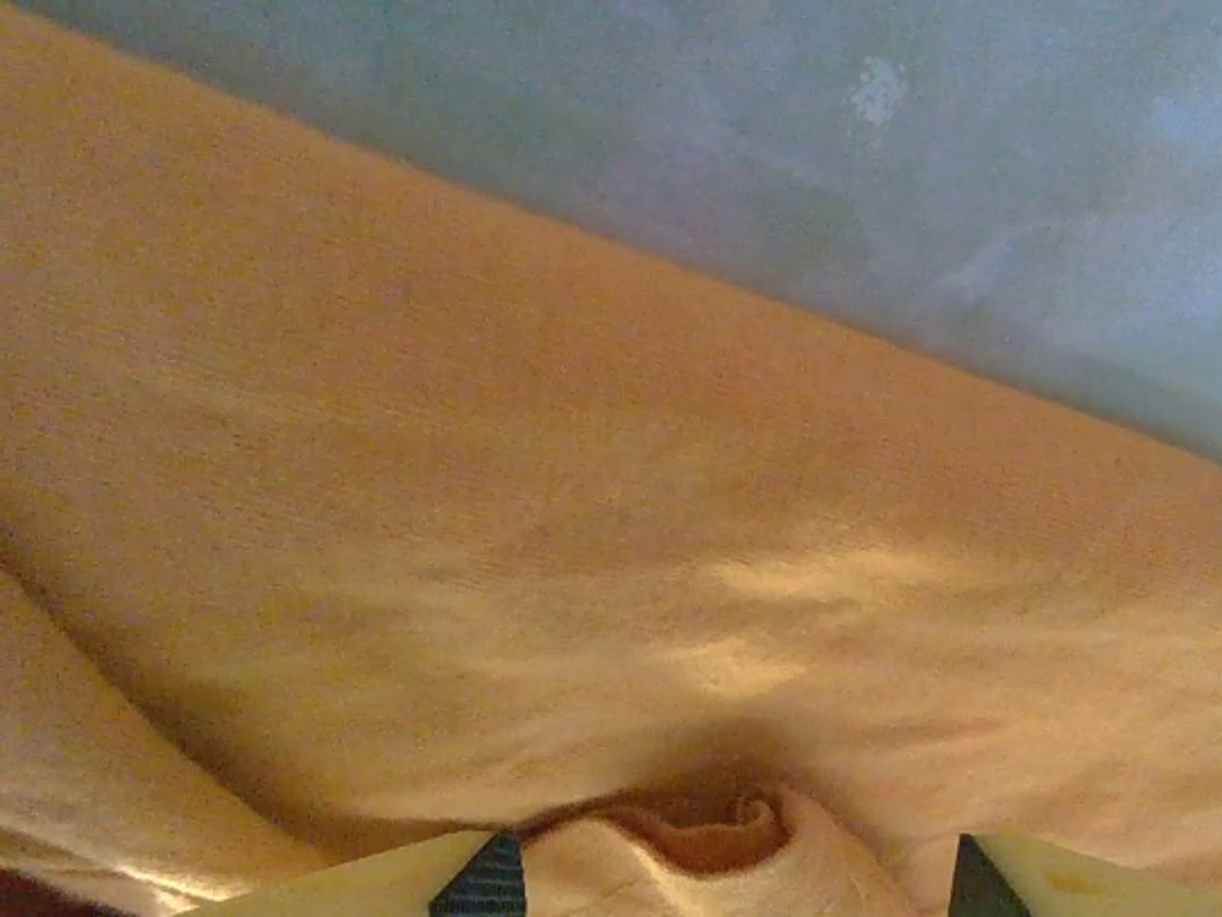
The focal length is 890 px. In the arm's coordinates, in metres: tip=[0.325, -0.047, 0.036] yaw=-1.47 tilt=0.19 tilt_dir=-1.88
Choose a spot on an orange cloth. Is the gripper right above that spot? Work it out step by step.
Orange cloth: at (680, 453)
Going straight down, the gripper lands at: (709, 700)
Offset right in the picture ~ -0.003 m
Offset up in the picture ~ 0.034 m
Picture right, in the arm's axes = (cos(yaw), sin(yaw)) = (cos(-1.47), sin(-1.47)) = (0.101, -0.995)
Picture up, in the arm's axes = (-sin(yaw), cos(yaw)) = (0.995, 0.101)
Move = offset right * picture right + offset up * picture up = -0.003 * (0.101, -0.995) + 0.034 * (0.995, 0.101) = (0.034, 0.006) m
Target = tip + move = (0.325, -0.047) + (0.034, 0.006) = (0.359, -0.041) m
Distance to move = sqrt(0.034**2 + 0.006**2) = 0.035 m
Lined up (within 0.02 m)? 0.035 >= 0.02, so no
